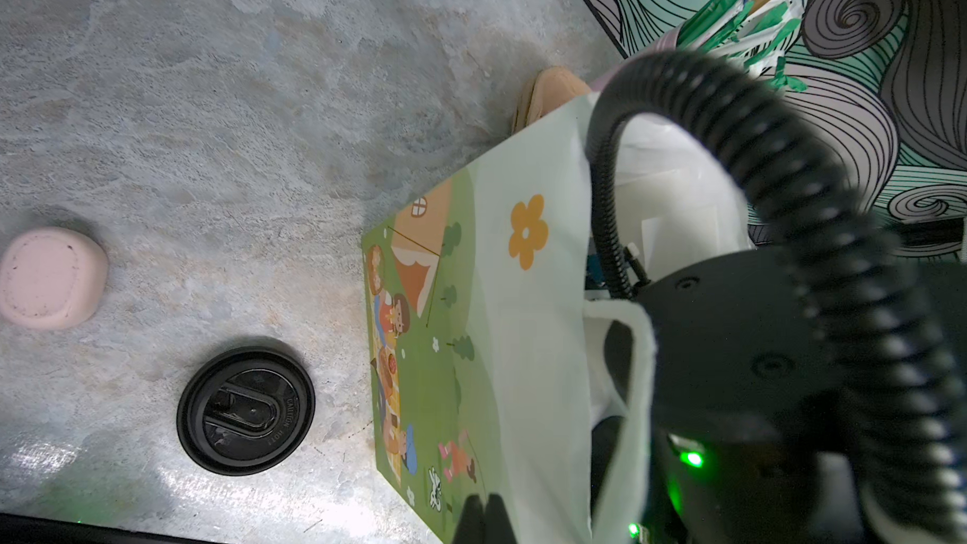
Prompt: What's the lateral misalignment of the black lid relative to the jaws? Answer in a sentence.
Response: The horizontal offset in the image from the tool tip to the black lid is 167 millimeters to the left.

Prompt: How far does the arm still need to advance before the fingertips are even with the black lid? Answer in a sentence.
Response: The approach-axis offset between the TCP and the black lid is 148 millimeters.

